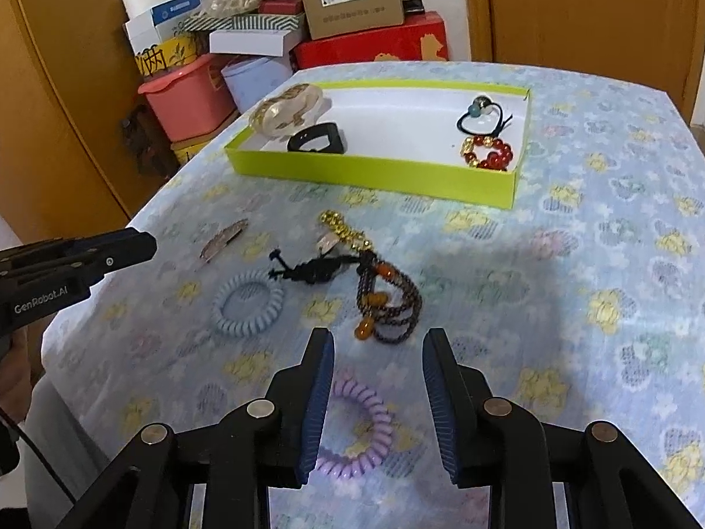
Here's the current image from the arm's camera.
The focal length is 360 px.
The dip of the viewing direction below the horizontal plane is 47 degrees.
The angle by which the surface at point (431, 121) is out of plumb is 89 degrees.
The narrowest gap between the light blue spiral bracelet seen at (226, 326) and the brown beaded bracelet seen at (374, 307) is 0.051 m.
